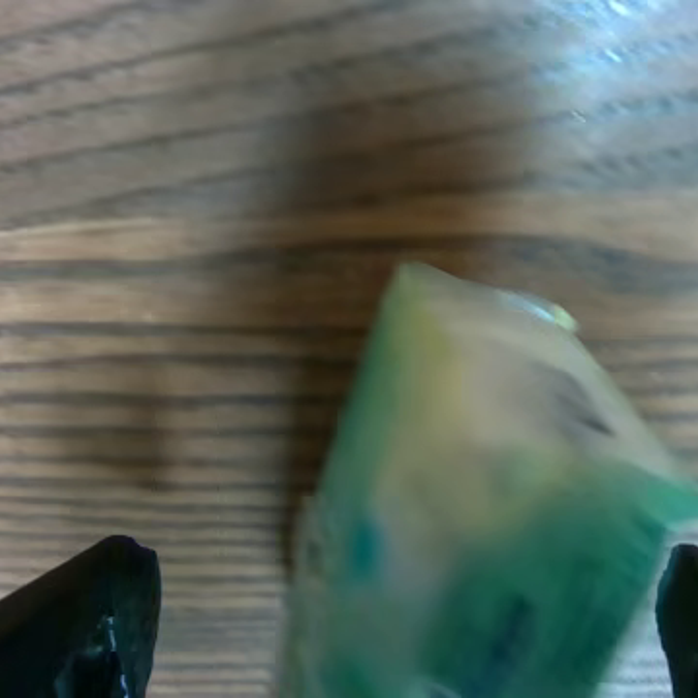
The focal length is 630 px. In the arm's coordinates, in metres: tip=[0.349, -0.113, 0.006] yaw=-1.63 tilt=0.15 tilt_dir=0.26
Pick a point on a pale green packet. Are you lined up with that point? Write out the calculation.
Pale green packet: at (505, 493)
Spot straight below the gripper: (399, 520)
Error right in the image ≈ 0.010 m
Error up in the image ≈ 0.037 m
Image right, in the arm's axes = (cos(yaw), sin(yaw)) = (cos(-1.63), sin(-1.63)) = (-0.059, -0.998)
Image up, in the arm's axes = (-sin(yaw), cos(yaw)) = (0.998, -0.059)
Move = error right * image right + error up * image up = 0.010 * (-0.059, -0.998) + 0.037 * (0.998, -0.059) = (0.036, -0.012) m
Target = tip + move = (0.349, -0.113) + (0.036, -0.012) = (0.385, -0.125) m
Distance to move = sqrt(0.036^2 + (-0.012)^2) = 0.038 m
Lined up (within 0.02 m)? 0.038 >= 0.02, so no
